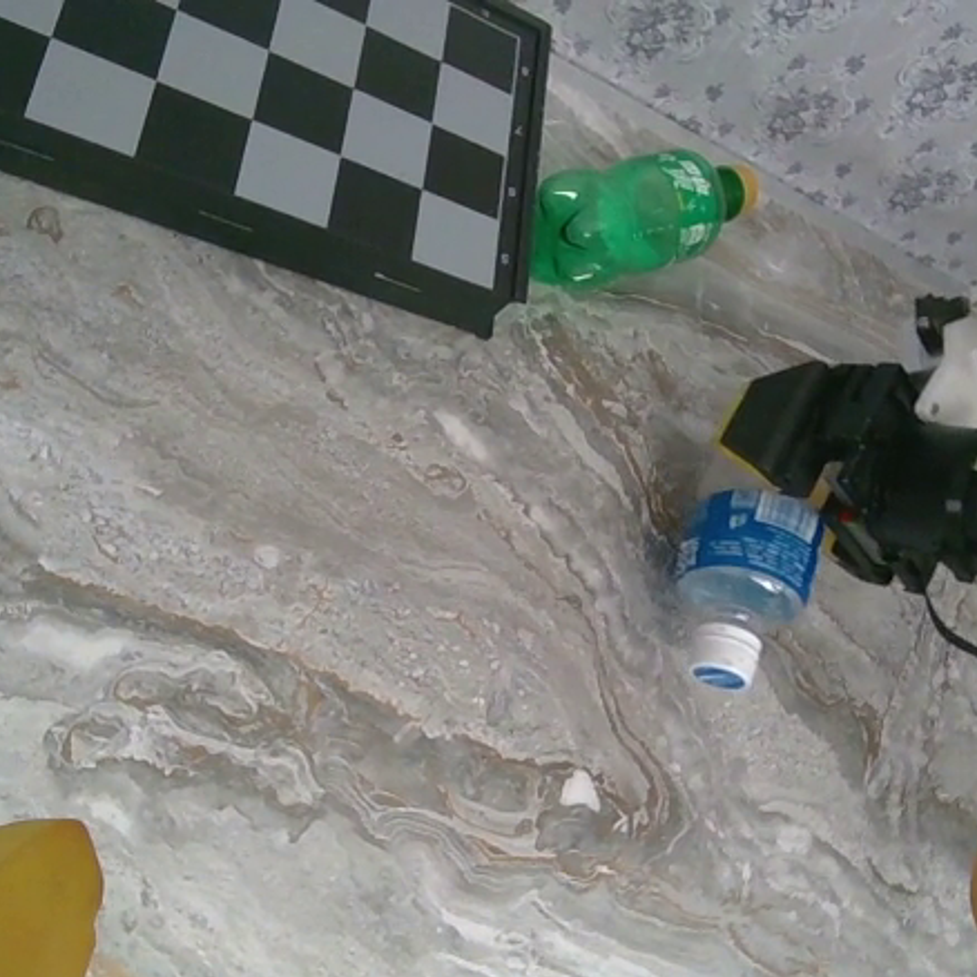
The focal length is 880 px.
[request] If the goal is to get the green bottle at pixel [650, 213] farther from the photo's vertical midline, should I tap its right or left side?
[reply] left
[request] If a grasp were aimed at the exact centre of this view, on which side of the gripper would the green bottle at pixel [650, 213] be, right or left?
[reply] right
